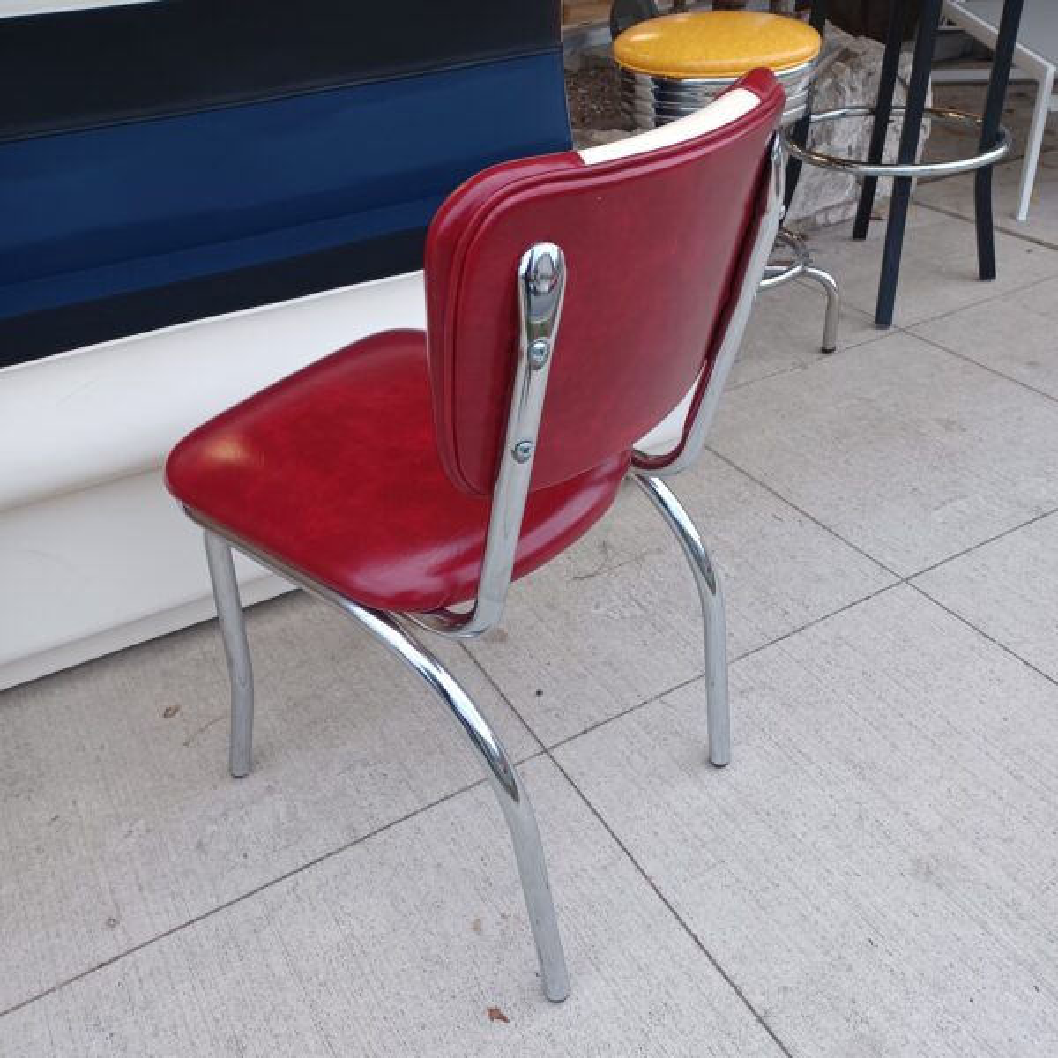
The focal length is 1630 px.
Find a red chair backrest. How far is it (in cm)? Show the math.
Location: (612, 290)
Edge pixels: (439, 452), (782, 92)
Span in the image = √((782 - 439)² + (452 - 92)²) = 497 px
Real span ≈ 43.2 cm
Depth = focal length × real span / span in the image = 1630 × 43.2 / 497 = 141.7 cm
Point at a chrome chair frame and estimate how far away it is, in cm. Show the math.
Location: (503, 566)
Edge pixels: (249, 771), (778, 143)
Span in the image = √((778 - 249)² + (771 - 143)²) = 821 px
Real span ≈ 82.2 cm
Depth = focal length × real span / span in the image = 1630 × 82.2 / 821 = 163.2 cm
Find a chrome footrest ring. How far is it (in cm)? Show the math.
Location: (896, 166)
Edge pixels: (783, 145), (1011, 147)
Span in the image = √((1011 - 783)² + (147 - 145)²) = 228 px
Real span ≈ 43.6 cm
Depth = focal length × real span / span in the image = 1630 × 43.6 / 228 = 311.7 cm
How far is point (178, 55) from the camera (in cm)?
209.1
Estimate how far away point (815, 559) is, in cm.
251.2
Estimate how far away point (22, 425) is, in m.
2.014
